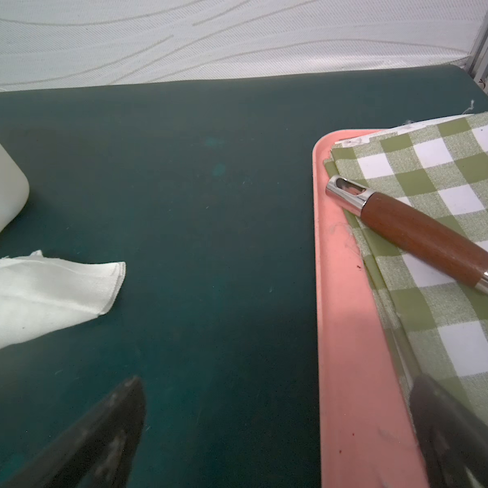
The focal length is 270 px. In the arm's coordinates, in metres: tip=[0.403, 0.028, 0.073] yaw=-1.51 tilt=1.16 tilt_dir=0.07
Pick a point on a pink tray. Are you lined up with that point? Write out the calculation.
Pink tray: pixel (343, 295)
Where the gripper would land if lowered straight down: (277, 425)
Offset right in the image ~ 0.043 m
Offset up in the image ~ 0.066 m
Image right, in the arm's axes = (cos(yaw), sin(yaw)) = (cos(-1.51), sin(-1.51)) = (0.061, -0.998)
Image up, in the arm's axes = (-sin(yaw), cos(yaw)) = (0.998, 0.061)
Move = offset right * image right + offset up * image up = 0.043 * (0.061, -0.998) + 0.066 * (0.998, 0.061) = (0.068, -0.039) m
Goal = tip + move = (0.403, 0.028) + (0.068, -0.039) = (0.471, -0.011) m
Length of the move = sqrt(0.068**2 + (-0.039)**2) = 0.078 m
Lined up (within 0.02 m)? 0.078 >= 0.02, so no
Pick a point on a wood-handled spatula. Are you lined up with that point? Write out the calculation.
Wood-handled spatula: pixel (422, 236)
Where the gripper would land if lowered straight down: (277, 425)
Offset right in the image ~ 0.096 m
Offset up in the image ~ 0.094 m
Image right, in the arm's axes = (cos(yaw), sin(yaw)) = (cos(-1.51), sin(-1.51)) = (0.061, -0.998)
Image up, in the arm's axes = (-sin(yaw), cos(yaw)) = (0.998, 0.061)
Move = offset right * image right + offset up * image up = 0.096 * (0.061, -0.998) + 0.094 * (0.998, 0.061) = (0.100, -0.090) m
Goal = tip + move = (0.403, 0.028) + (0.100, -0.090) = (0.503, -0.062) m
Length of the move = sqrt(0.100**2 + (-0.090)**2) = 0.135 m
Lined up (within 0.02 m)? 0.135 >= 0.02, so no
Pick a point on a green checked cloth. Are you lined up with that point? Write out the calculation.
Green checked cloth: pixel (466, 202)
Where the gripper would land if lowered straight down: (277, 425)
Offset right in the image ~ 0.150 m
Offset up in the image ~ 0.136 m
Image right, in the arm's axes = (cos(yaw), sin(yaw)) = (cos(-1.51), sin(-1.51)) = (0.061, -0.998)
Image up, in the arm's axes = (-sin(yaw), cos(yaw)) = (0.998, 0.061)
Move = offset right * image right + offset up * image up = 0.150 * (0.061, -0.998) + 0.136 * (0.998, 0.061) = (0.145, -0.141) m
Goal = tip + move = (0.403, 0.028) + (0.145, -0.141) = (0.548, -0.113) m
Length of the move = sqrt(0.145**2 + (-0.141)**2) = 0.202 m
Lined up (within 0.02 m)? 0.202 >= 0.02, so no
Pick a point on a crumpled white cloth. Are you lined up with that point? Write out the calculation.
Crumpled white cloth: pixel (18, 303)
Where the gripper would land if lowered straight down: (277, 425)
Offset right in the image ~ -0.160 m
Offset up in the image ~ 0.057 m
Image right, in the arm's axes = (cos(yaw), sin(yaw)) = (cos(-1.51), sin(-1.51)) = (0.061, -0.998)
Image up, in the arm's axes = (-sin(yaw), cos(yaw)) = (0.998, 0.061)
Move = offset right * image right + offset up * image up = -0.160 * (0.061, -0.998) + 0.057 * (0.998, 0.061) = (0.047, 0.163) m
Goal = tip + move = (0.403, 0.028) + (0.047, 0.163) = (0.450, 0.191) m
Length of the move = sqrt(0.047**2 + 0.163**2) = 0.170 m
Lined up (within 0.02 m)? 0.170 >= 0.02, so no
